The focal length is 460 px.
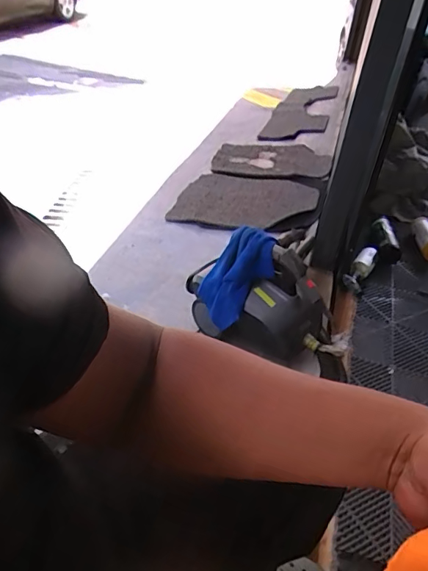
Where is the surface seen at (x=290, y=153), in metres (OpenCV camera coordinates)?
(0.406, -0.695, 2.472)

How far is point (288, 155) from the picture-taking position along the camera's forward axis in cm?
244.6

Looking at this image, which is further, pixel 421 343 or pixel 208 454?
pixel 421 343

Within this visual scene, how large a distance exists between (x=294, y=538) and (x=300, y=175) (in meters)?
1.933

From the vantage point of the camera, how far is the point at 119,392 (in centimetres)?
35.0

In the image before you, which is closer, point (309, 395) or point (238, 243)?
point (309, 395)

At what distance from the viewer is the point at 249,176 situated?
2212 mm

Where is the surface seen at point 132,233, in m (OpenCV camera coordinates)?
(-0.339, -0.215, 1.937)

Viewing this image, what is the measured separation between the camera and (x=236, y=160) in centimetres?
245.0

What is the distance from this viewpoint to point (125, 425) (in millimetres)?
349

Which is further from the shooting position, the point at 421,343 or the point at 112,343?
the point at 421,343

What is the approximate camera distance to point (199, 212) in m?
2.013

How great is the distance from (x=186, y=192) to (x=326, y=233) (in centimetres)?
78.1

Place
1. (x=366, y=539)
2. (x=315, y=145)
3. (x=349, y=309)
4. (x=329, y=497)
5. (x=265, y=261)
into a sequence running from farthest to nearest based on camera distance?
(x=315, y=145), (x=349, y=309), (x=265, y=261), (x=366, y=539), (x=329, y=497)

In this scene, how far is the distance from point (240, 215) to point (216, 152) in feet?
2.143

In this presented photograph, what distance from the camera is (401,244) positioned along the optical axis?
1788 millimetres

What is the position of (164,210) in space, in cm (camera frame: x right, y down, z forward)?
(-21.8, -33.1, 207.6)

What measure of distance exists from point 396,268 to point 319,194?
0.522 m

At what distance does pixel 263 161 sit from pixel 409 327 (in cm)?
126.7

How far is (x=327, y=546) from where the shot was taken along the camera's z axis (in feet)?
3.121

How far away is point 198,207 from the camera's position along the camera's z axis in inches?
80.07

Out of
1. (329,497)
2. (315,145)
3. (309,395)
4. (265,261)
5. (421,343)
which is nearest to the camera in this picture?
(309,395)

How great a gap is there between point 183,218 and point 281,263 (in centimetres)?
86.6
